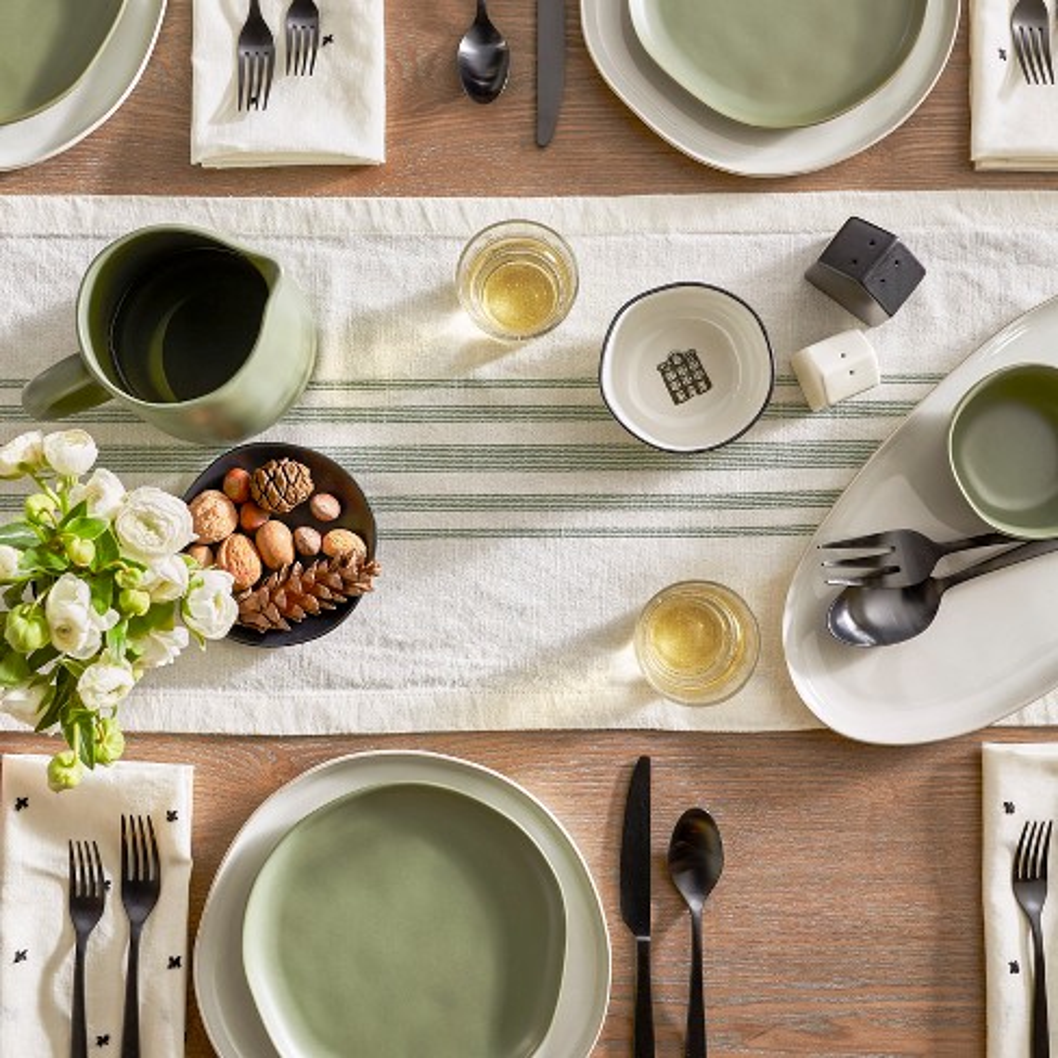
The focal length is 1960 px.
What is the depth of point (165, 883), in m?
1.266
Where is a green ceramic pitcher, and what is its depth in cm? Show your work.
Location: (185, 339)
Edges: (31, 380), (315, 330)
Apparent span = √((315 - 31)² + (380 - 330)²) = 288 px
Actual span ≈ 18.0 cm
Depth = focal length × actual span / apparent span = 1960 × 18.0 / 288 = 122.5 cm
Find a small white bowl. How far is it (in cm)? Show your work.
Location: (686, 367)
Edges: (601, 363), (772, 371)
Apparent span = √((772 - 601)² + (371 - 363)²) = 171 px
Actual span ≈ 11.3 cm
Depth = focal length × actual span / apparent span = 1960 × 11.3 / 171 = 129.5 cm
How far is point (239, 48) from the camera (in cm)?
128.2
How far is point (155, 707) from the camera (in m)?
1.279
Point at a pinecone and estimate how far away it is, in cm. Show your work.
Location: (304, 590)
Edges: (239, 614), (378, 564)
Apparent span = √((378 - 239)² + (614 - 564)²) = 148 px
Actual span ≈ 9.3 cm
Depth = focal length × actual span / apparent span = 1960 × 9.3 / 148 = 123.2 cm
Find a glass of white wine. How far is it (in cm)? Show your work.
Location: (697, 642)
Edges: (647, 603), (744, 681)
Apparent span = √((744 - 647)² + (681 - 603)²) = 124 px
Actual span ≈ 8.1 cm
Depth = focal length × actual span / apparent span = 1960 × 8.1 / 124 = 128.0 cm
